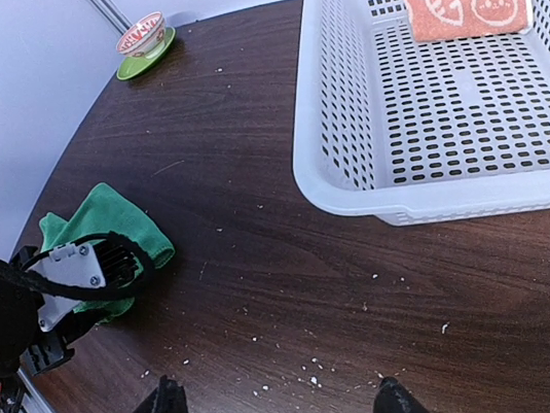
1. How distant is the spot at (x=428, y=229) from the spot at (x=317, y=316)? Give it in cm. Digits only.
11.0
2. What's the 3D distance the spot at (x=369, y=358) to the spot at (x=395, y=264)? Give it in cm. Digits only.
7.4
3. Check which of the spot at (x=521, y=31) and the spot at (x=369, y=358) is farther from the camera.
spot at (x=521, y=31)
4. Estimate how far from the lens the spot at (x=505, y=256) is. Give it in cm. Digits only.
21.6
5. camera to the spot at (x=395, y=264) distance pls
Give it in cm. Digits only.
25.3
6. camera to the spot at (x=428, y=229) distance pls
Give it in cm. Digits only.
25.4
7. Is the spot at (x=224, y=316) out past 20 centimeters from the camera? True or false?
true
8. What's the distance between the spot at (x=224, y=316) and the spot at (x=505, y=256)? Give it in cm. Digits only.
23.5
